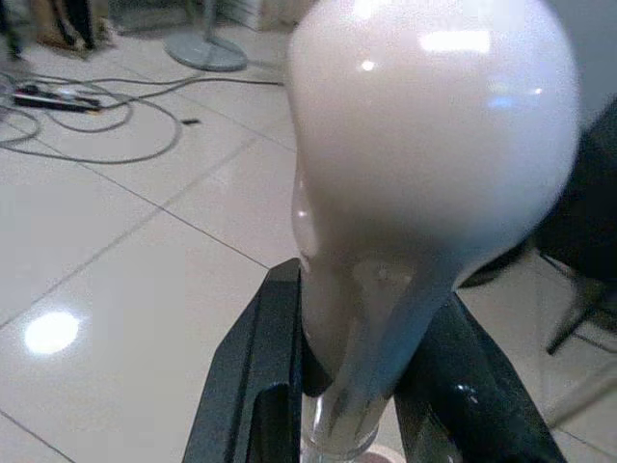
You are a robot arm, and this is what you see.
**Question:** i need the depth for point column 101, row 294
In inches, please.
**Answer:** 32.4 inches

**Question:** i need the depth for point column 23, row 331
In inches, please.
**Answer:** 29.0 inches

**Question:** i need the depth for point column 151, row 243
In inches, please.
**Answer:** 36.8 inches

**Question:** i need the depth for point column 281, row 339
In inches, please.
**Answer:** 2.5 inches

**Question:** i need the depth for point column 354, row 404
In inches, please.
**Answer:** 2.9 inches

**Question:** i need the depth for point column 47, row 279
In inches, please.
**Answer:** 32.1 inches

